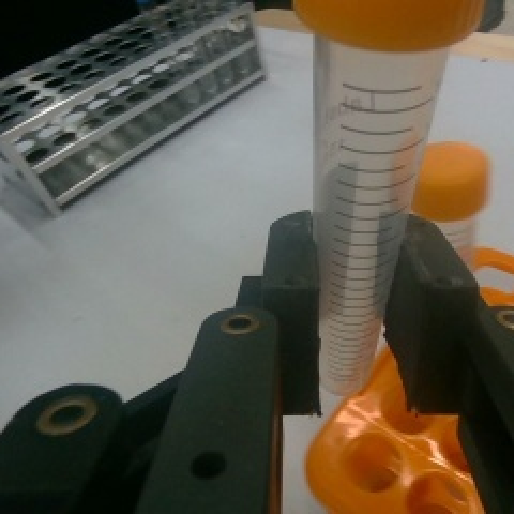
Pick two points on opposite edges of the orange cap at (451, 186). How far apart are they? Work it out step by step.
Physical size ≈ 2.0 cm
Edge pixels: (445, 220), (460, 144)
Size in pixels = √((460 - 445)² + (220 - 144)²) = 77 px
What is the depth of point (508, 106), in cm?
36.4
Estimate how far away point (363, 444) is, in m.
0.153
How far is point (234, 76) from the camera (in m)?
0.442
